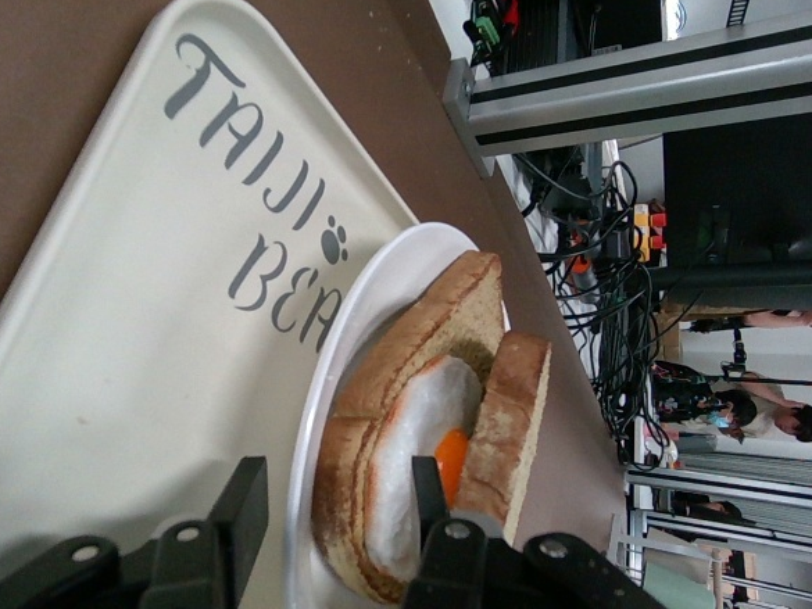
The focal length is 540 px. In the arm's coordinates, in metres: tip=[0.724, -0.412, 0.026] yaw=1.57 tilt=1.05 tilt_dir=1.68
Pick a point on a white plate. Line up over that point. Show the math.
White plate: pixel (410, 262)
Spot straight below the gripper: (312, 480)
Offset right in the image ≈ 0.066 m
Offset up in the image ≈ 0.070 m
Image right, in the arm's axes = (cos(yaw), sin(yaw)) = (cos(1.57), sin(1.57)) = (0.001, 1.000)
Image up, in the arm's axes = (-sin(yaw), cos(yaw)) = (-1.000, 0.001)
Move = offset right × image right + offset up × image up = 0.066 × (0.001, 1.000) + 0.070 × (-1.000, 0.001) = (-0.070, 0.066) m
New position = tip + move = (0.724, -0.412) + (-0.070, 0.066) = (0.654, -0.346) m
Length of the move = √((-0.070)² + 0.066²) = 0.096 m
Already lined up (within 0.02 m)? 0.096 ≥ 0.02, so no
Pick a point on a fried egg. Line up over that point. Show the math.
Fried egg: pixel (430, 421)
Spot straight below the gripper: (312, 480)
Offset right in the image ≈ 0.062 m
Offset up in the image ≈ 0.006 m
Image right, in the arm's axes = (cos(yaw), sin(yaw)) = (cos(1.57), sin(1.57)) = (0.001, 1.000)
Image up, in the arm's axes = (-sin(yaw), cos(yaw)) = (-1.000, 0.001)
Move = offset right × image right + offset up × image up = 0.062 × (0.001, 1.000) + 0.006 × (-1.000, 0.001) = (-0.006, 0.062) m
New position = tip + move = (0.724, -0.412) + (-0.006, 0.062) = (0.718, -0.350) m
Length of the move = √((-0.006)² + 0.062²) = 0.062 m
Already lined up (within 0.02 m)? 0.062 ≥ 0.02, so no
